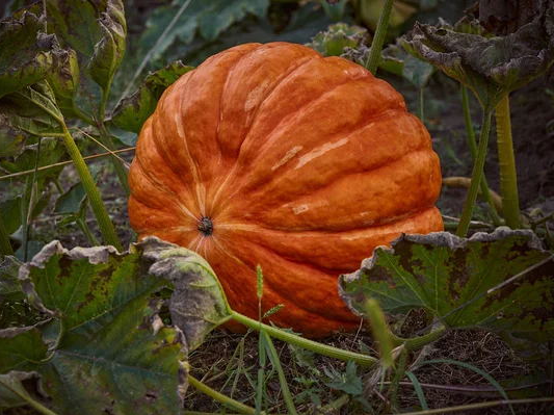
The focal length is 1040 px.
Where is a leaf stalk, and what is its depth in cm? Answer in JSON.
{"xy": [507, 165], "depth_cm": 161.3}
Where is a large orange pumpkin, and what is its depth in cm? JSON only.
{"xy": [285, 177], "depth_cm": 138.8}
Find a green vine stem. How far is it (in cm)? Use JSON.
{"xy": [307, 342], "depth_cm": 125.5}
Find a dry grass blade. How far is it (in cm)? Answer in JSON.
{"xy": [48, 166], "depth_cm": 160.8}
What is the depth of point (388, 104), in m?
1.477
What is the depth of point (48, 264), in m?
1.235
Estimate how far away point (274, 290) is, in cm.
141.3
